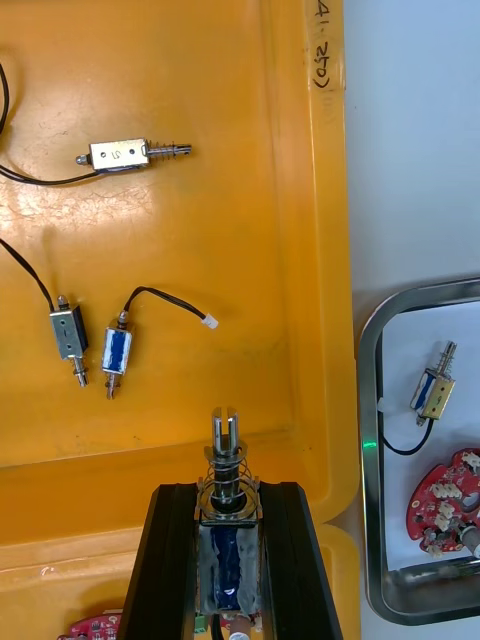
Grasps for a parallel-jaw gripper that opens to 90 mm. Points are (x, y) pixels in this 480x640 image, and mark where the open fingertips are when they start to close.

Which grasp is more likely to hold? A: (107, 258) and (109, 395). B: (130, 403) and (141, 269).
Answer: B

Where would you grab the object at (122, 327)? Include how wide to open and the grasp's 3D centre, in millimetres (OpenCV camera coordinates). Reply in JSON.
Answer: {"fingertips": [[145, 263], [151, 357]], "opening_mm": 58, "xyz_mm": [-49, 1, 237]}

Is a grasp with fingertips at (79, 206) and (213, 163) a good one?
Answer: No

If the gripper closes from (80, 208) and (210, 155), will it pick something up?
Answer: No

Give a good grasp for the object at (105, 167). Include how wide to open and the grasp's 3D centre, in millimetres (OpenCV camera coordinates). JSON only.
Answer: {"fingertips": [[122, 121], [138, 190]], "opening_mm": 37, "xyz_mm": [-56, -86, 218]}

